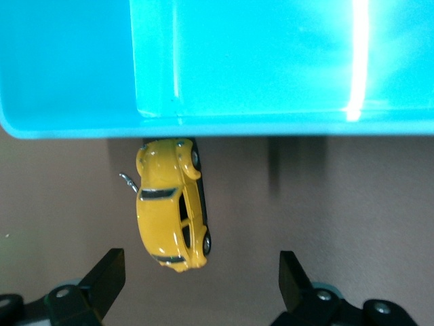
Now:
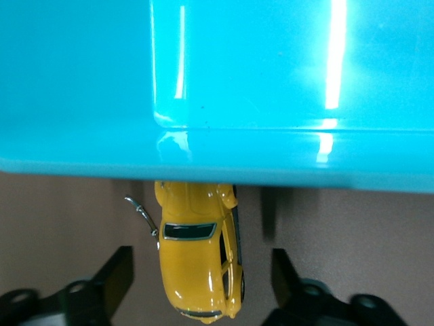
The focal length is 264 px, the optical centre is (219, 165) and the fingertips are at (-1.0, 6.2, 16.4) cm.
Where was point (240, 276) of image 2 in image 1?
[202, 233]
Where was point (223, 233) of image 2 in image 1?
[184, 195]
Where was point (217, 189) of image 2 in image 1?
[179, 163]
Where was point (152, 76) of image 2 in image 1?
[134, 76]
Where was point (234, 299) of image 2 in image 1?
[197, 251]
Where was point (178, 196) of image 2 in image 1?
[151, 169]
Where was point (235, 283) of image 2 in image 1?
[197, 238]
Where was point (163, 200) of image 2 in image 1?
[142, 171]
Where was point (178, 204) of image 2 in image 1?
[151, 175]
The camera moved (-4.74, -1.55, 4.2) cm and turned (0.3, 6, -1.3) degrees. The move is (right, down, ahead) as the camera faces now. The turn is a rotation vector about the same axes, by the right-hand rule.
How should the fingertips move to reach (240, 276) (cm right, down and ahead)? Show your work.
Same point in image 1: (202, 233)
Lens distortion: small
Without the rotation = (202, 233) rotated by (-0.3, -6, 1.3) degrees = (172, 235)
Shift in x = 172 - 240 = -68 px
Pixels from centre = 172 - 219 = -47 px
Depth = (focal length * move right - pixels from centre * move ahead) / shift = (264 * (-4.74) - (-47) * 4.2) / (-68) = (-1251.36 - (-197.4)) / (-68) = -1053.96 / (-68) = 15.5 cm
Right of the camera = (x - centre x) * depth / focal length = (240 - 219) * 15.5 / 264 = 1.2 cm
Down from the camera = (y - centre y) * depth / focal length = (276 - 165) * 15.5 / 264 = 6.5 cm
Offset = (right, down, depth) - fingertips = (1.2, 6.5, 15.5) - (-1.0, 6.2, 16.4) = (2.2, 0.3, -0.9) cm
Between the fingers? maybe
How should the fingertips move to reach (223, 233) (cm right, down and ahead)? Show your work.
Same point in image 1: (184, 195)
Lens distortion: small
Without the rotation = (184, 195) rotated by (-0.3, -6, 1.3) degrees = (155, 196)
Shift in x = 155 - 223 = -68 px
Pixels from centre = 155 - 219 = -64 px
Depth = (focal length * move right - pixels from centre * move ahead) / shift = (264 * (-4.74) - (-64) * 4.2) / (-68) = (-1251.36 - (-268.8)) / (-68) = -982.56 / (-68) = 14.4 cm
Right of the camera = (x - centre x) * depth / focal length = (223 - 219) * 14.4 / 264 = 0.2 cm
Down from the camera = (y - centre y) * depth / focal length = (233 - 165) * 14.4 / 264 = 3.7 cm
Offset = (right, down, depth) - fingertips = (0.2, 3.7, 14.4) - (-1.0, 6.2, 16.4) = (1.2, -2.5, -2.0) cm
Between the fingers? no
